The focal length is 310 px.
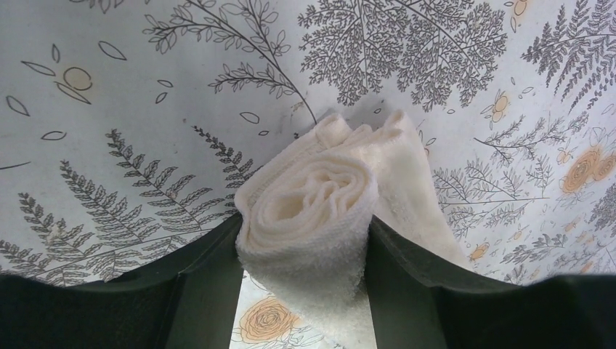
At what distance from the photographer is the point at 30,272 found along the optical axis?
0.121 metres

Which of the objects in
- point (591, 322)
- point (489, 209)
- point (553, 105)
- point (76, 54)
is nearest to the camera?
point (591, 322)

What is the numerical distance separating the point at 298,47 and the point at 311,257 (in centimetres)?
8.1

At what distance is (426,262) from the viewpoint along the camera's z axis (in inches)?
3.37

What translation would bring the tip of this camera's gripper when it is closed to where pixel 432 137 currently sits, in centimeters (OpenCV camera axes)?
(7.3, -4.2, 2.8)

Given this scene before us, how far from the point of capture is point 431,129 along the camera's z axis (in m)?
0.174

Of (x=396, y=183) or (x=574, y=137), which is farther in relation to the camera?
(x=574, y=137)

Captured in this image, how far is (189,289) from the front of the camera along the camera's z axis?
0.076 meters

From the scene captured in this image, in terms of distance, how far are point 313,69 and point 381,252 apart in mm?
78

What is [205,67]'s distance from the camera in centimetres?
11.3

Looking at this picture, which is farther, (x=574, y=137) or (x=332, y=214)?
(x=574, y=137)

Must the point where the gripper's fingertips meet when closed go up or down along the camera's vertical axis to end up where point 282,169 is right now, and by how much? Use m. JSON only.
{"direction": "up", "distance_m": 0.023}

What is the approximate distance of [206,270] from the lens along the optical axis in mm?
88

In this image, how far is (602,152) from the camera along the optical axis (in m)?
0.272

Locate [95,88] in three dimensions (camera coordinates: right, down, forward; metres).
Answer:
(-0.071, -0.029, 0.103)

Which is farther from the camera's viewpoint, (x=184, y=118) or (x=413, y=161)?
(x=413, y=161)

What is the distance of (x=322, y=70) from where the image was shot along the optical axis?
0.132 metres

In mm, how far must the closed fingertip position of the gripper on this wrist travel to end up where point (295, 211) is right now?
26

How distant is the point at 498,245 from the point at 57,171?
309 mm

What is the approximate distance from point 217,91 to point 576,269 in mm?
480

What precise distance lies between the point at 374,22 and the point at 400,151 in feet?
0.191

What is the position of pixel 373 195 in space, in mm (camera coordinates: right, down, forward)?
(25, 7, 121)

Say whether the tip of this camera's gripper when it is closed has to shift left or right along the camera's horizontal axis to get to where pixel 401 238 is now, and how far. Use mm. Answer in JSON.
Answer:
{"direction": "right", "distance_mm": 34}

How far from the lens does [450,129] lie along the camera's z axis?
7.08 inches

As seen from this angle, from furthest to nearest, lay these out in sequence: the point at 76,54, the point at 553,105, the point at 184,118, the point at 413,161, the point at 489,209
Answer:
1. the point at 489,209
2. the point at 553,105
3. the point at 413,161
4. the point at 184,118
5. the point at 76,54

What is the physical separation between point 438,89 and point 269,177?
0.100 metres

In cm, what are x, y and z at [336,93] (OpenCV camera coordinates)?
(1.2, -3.7, 14.0)
